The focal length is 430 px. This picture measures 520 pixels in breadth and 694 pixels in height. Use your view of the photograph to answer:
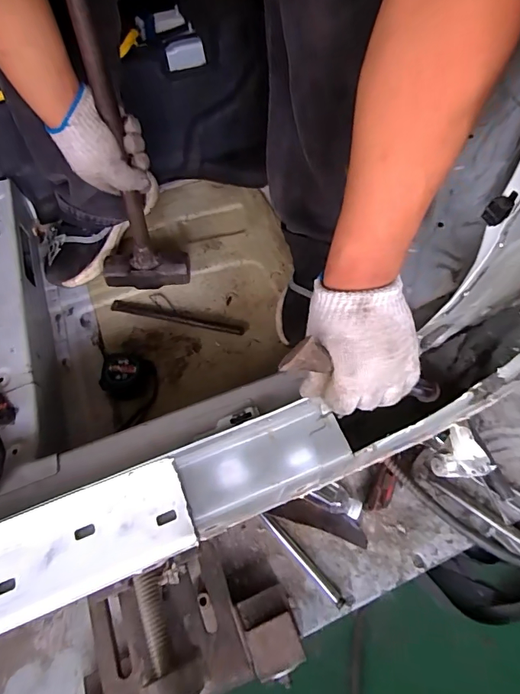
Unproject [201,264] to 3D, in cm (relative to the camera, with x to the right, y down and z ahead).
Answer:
(-10.2, -14.5, 72.7)

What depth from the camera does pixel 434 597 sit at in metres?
1.28

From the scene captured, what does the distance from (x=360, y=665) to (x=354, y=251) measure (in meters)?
1.23

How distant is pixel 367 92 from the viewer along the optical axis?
303 millimetres

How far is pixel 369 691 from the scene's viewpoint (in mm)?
1190

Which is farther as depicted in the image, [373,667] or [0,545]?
[373,667]

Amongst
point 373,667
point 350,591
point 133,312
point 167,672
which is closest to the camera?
point 167,672

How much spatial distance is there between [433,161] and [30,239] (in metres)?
0.69

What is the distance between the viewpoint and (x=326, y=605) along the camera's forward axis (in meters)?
0.81

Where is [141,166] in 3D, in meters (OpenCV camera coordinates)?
(-0.149, -0.229, 0.512)

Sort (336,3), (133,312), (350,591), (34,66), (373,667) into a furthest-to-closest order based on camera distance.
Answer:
(373,667)
(350,591)
(133,312)
(34,66)
(336,3)

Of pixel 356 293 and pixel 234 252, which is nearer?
pixel 356 293

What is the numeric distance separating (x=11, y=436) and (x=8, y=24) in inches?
16.93

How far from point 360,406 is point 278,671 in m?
0.55

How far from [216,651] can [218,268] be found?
528mm

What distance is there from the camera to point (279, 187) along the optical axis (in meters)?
0.58

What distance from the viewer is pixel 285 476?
0.47 m

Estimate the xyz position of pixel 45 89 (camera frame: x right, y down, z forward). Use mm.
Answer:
(-222, -267, 408)

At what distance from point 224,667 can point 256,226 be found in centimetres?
63.2

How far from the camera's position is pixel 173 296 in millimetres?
706

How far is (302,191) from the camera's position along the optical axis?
0.57 meters

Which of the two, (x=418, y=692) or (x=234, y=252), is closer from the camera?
(x=234, y=252)

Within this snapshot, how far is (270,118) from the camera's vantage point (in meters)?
0.53
